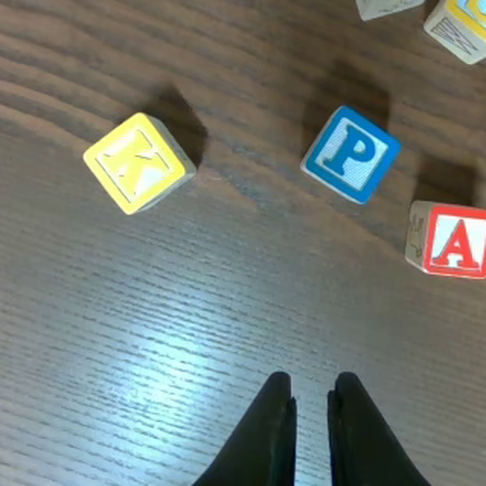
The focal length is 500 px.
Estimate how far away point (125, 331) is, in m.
0.232
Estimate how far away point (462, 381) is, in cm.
24.7
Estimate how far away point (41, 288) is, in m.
0.227
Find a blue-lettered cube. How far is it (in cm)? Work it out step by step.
Position in the image: (354, 151)
Edge pixels: (330, 188), (371, 124)
Span in pixels = √((371 - 330)² + (188 - 124)²) = 76 px
Actual span ≈ 3.1 cm
Distance from the camera = focal length · actual span / span in pixels = 500 · 3.1 / 76 = 20.4 cm
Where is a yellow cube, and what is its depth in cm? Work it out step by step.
Position in the image: (140, 165)
Edge pixels: (105, 188), (173, 138)
Span in pixels = √((173 - 105)² + (188 - 138)²) = 84 px
Actual span ≈ 3.3 cm
Distance from the camera = focal length · actual span / span in pixels = 500 · 3.3 / 84 = 19.6 cm
